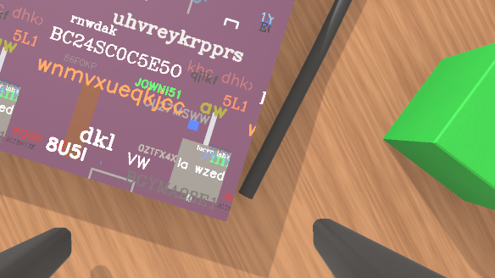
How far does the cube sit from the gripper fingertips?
approximately 0.093 m
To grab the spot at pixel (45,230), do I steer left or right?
left
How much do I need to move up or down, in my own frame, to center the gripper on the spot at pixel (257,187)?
0.016 m up
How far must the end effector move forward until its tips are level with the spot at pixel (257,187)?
approximately 0.008 m
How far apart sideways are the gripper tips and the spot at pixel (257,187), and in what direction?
0.024 m to the right
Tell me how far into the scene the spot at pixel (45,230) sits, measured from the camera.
approximately 0.160 m
